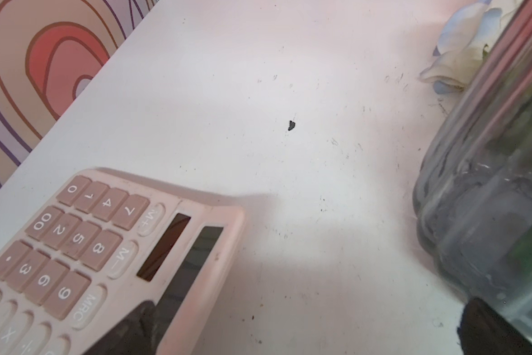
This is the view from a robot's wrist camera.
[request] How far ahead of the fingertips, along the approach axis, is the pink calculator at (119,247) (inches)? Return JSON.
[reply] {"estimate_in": 2.3}
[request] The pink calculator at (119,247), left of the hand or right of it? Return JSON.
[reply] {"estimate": "left"}
